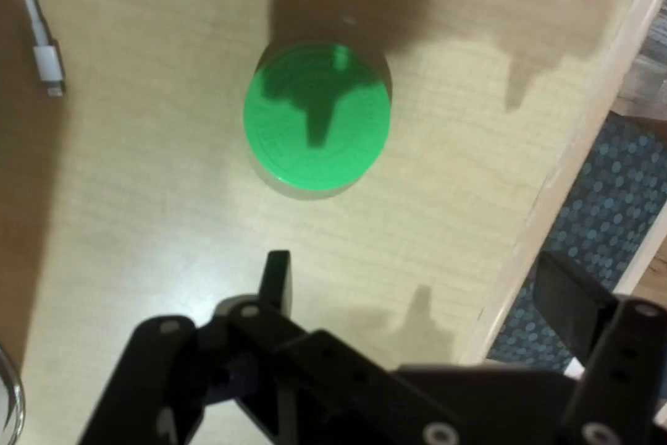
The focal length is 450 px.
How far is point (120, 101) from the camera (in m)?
0.218
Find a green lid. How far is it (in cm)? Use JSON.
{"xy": [316, 110], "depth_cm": 19.4}
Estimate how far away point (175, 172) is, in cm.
23.2
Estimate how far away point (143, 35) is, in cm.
21.0
